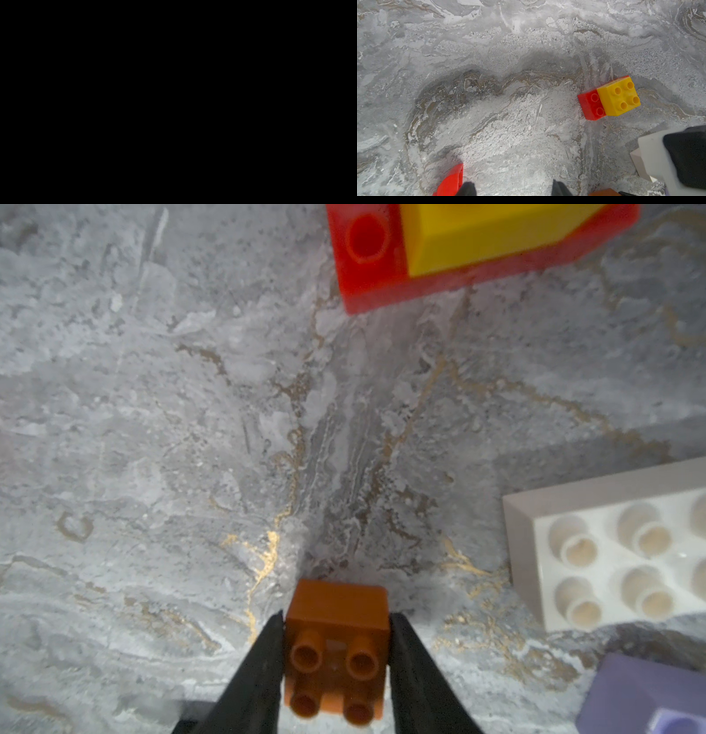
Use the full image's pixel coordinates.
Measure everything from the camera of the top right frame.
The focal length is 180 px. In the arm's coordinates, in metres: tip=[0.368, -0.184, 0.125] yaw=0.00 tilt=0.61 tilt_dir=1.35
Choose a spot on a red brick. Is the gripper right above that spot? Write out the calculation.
Red brick: pixel (447, 189)
Spot straight below the gripper: (499, 152)
Error right in the image ≈ -0.051 m
Error up in the image ≈ -0.026 m
Image right, in the arm's axes = (cos(yaw), sin(yaw)) = (cos(0.00), sin(0.00)) = (1.000, 0.000)
Image up, in the arm's axes = (-sin(yaw), cos(yaw)) = (0.000, 1.000)
Move = error right × image right + error up × image up = -0.051 × (1.000, 0.000) + (-0.026) × (0.000, 1.000) = (-0.051, -0.026) m
Goal = tip + move = (0.368, -0.184) + (-0.051, -0.026) = (0.317, -0.210) m
Distance to move = √((-0.051)² + (-0.026)²) = 0.057 m
Lined up (within 0.02 m)? 0.057 ≥ 0.02, so no
